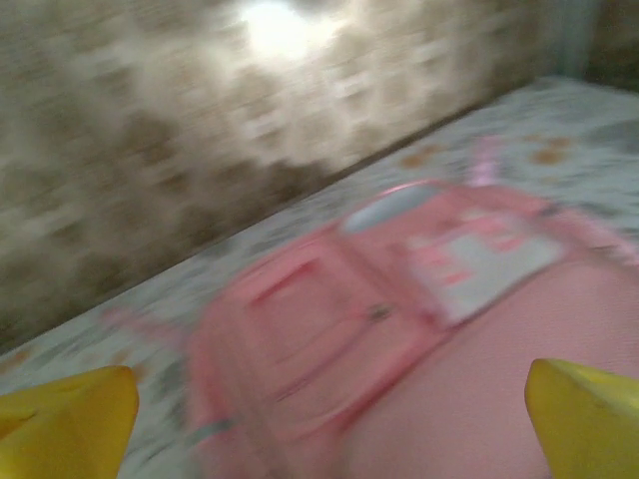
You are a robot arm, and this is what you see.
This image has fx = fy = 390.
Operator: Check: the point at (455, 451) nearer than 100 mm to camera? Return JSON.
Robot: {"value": false}
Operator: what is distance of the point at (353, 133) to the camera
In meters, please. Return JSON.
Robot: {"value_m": 0.595}
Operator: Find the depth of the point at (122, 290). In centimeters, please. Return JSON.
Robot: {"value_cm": 54.1}
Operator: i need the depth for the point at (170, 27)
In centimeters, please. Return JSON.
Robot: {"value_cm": 41.4}
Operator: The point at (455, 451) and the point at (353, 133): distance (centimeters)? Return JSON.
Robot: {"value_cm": 47.7}
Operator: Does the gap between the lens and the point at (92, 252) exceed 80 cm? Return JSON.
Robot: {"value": false}
